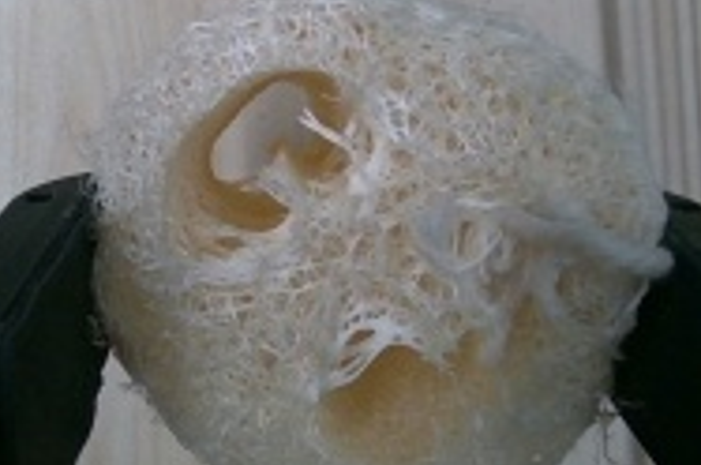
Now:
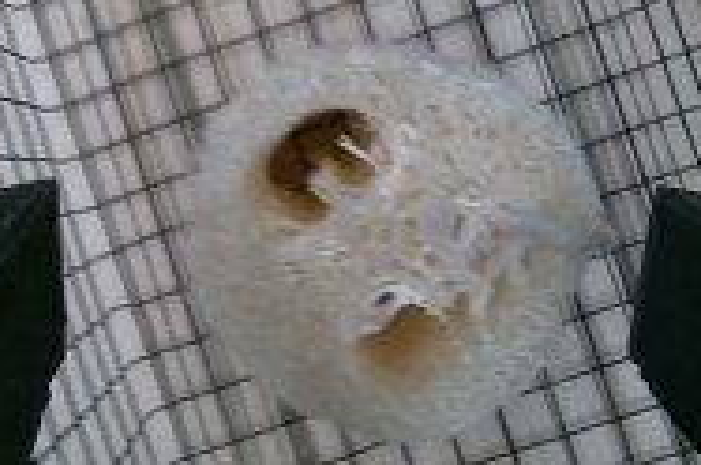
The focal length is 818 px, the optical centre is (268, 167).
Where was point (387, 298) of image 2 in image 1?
moved
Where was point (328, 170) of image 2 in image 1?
moved
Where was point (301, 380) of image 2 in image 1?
moved
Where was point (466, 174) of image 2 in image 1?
moved
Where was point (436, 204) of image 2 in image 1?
moved
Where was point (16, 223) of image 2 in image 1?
on the gripper
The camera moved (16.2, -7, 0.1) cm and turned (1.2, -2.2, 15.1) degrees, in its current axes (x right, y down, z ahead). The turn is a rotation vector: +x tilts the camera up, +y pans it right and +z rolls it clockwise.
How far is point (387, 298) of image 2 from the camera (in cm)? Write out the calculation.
Same point in image 1: it moved, so can't triangulate
Depth by eye: about 12.4 cm
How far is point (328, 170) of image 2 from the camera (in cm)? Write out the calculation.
Same point in image 1: it moved, so can't triangulate
Depth by eye: about 12.6 cm
